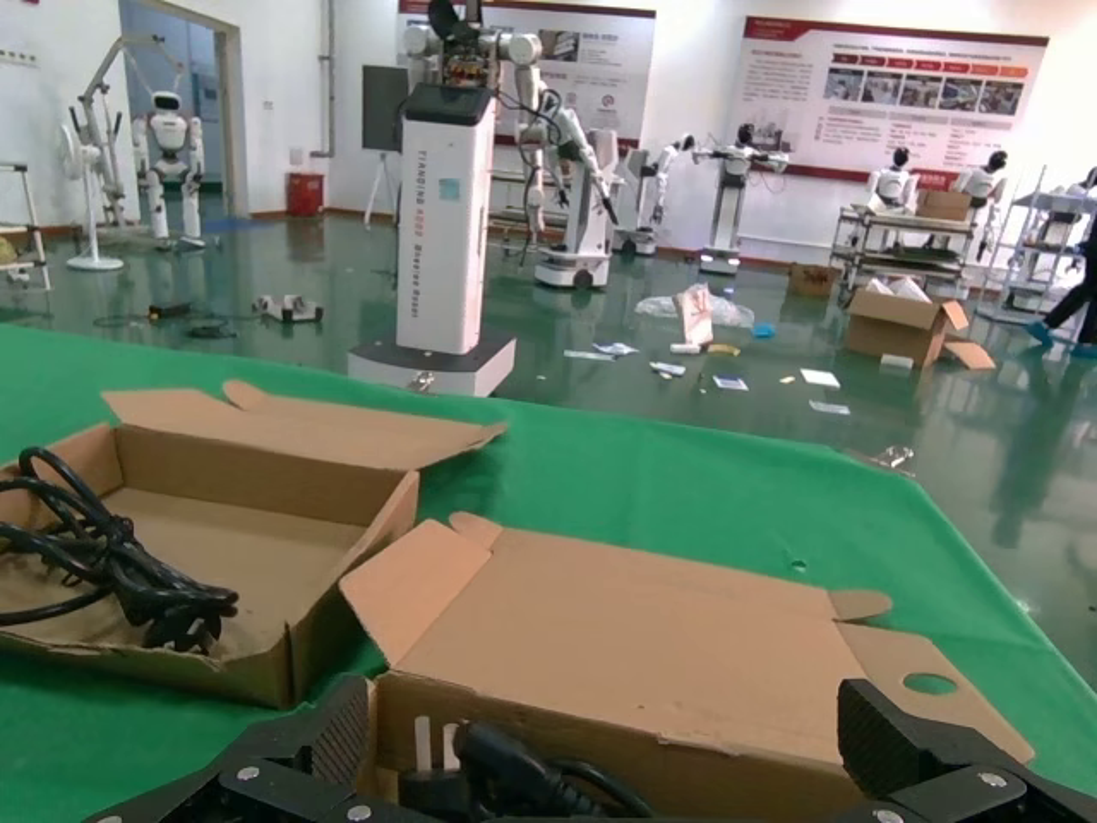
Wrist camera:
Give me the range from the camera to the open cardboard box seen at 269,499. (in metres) 0.508
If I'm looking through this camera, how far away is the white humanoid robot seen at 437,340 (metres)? 2.670
